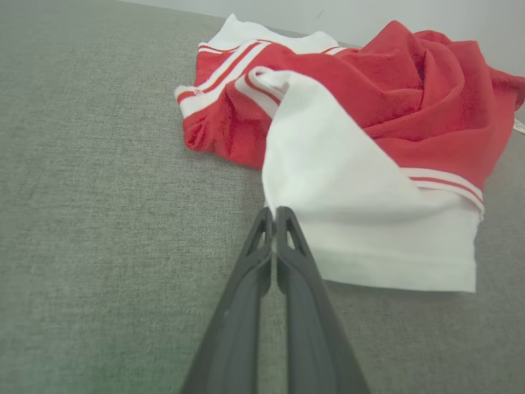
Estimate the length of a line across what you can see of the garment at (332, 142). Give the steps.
Actual size ≈ 19.3 cm
Edges: (180, 104), (483, 181)
Apparent size = √((483 - 180)² + (181 - 104)²) = 313 px
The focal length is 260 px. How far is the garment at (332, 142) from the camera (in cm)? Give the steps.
Depth = focal length × actual size / apparent size = 260 × 19.3 / 313 = 16.0 cm
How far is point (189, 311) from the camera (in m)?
0.11
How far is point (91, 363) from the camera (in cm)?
9.3
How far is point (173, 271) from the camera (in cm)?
11.5
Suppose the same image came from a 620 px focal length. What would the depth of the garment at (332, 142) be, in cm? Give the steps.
Depth = focal length × actual size / apparent size = 620 × 19.3 / 313 = 38.2 cm
